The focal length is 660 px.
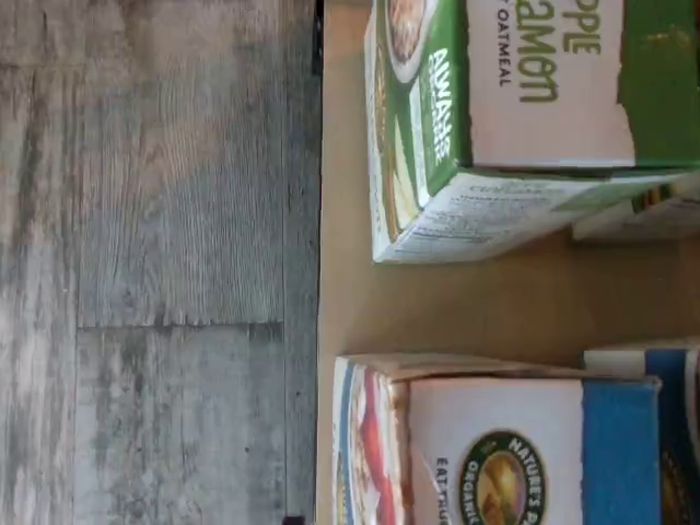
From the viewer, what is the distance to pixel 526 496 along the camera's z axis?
15.8 centimetres

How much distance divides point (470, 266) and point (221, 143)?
19.5 cm

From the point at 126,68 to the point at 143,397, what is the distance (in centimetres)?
22.0

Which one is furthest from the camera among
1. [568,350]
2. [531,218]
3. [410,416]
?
[568,350]

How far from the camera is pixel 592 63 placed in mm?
167

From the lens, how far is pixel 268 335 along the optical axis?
17.02 inches

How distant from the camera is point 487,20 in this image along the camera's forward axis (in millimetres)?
165

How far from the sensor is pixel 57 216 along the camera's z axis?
436 mm

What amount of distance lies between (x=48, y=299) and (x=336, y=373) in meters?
0.214

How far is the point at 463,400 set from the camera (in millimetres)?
157

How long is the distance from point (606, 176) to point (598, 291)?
0.212 m

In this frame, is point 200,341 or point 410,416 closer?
point 410,416

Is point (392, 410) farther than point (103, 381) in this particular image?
No

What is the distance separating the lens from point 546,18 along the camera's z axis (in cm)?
16.7

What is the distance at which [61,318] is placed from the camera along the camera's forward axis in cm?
42.8

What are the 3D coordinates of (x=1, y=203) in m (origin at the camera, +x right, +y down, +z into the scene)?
(-0.235, -0.046, 0.436)

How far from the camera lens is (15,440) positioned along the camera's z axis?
0.419 metres

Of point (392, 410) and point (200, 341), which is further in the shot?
point (200, 341)

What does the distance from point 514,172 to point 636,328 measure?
0.776 ft

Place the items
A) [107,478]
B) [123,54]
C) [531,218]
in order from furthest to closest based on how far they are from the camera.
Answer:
[123,54] → [107,478] → [531,218]

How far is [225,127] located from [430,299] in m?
0.193

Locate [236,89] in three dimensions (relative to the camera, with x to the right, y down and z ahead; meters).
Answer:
(-0.084, -0.126, 0.451)

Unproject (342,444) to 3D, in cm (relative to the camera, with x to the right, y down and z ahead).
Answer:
(-0.6, 6.7, 25.9)
